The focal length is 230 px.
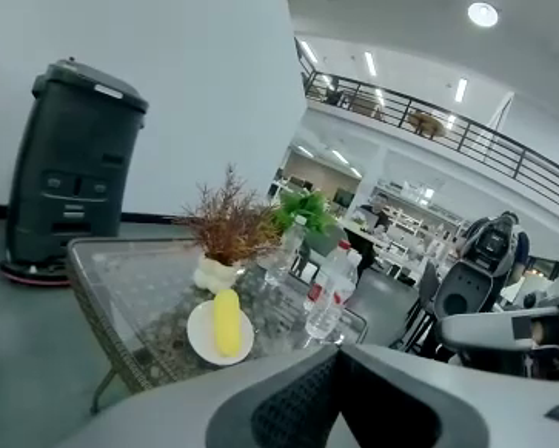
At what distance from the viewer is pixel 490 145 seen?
369.7cm

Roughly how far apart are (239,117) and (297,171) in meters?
3.807

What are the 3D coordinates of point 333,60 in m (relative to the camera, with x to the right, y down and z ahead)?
(1.293, -4.566, 5.618)

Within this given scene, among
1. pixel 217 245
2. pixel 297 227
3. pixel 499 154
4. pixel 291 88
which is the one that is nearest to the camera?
pixel 217 245

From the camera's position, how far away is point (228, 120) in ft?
7.876

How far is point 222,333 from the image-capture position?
40.5 centimetres

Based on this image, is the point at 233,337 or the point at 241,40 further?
the point at 241,40

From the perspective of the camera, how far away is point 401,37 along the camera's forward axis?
403.6 cm

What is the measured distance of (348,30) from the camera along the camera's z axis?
4.565 meters

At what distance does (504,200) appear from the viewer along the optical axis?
3409 mm

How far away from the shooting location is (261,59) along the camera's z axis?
2273 mm

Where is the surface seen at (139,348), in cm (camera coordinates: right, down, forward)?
(-23.8, 19.8, 34.2)

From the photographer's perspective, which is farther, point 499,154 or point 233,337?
point 499,154

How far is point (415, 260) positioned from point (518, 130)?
13.700 feet

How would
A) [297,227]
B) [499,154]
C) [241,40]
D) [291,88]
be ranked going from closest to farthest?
1. [297,227]
2. [241,40]
3. [291,88]
4. [499,154]

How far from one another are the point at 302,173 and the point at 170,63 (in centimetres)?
479.8

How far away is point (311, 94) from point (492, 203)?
5.365 m

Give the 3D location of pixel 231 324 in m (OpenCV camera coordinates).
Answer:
(-0.095, 0.188, 0.427)

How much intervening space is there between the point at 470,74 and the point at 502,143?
1871mm

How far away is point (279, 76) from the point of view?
8.683 ft

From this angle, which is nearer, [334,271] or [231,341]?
[231,341]

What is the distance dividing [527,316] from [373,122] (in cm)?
555.1

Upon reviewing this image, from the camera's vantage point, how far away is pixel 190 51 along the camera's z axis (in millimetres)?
1637
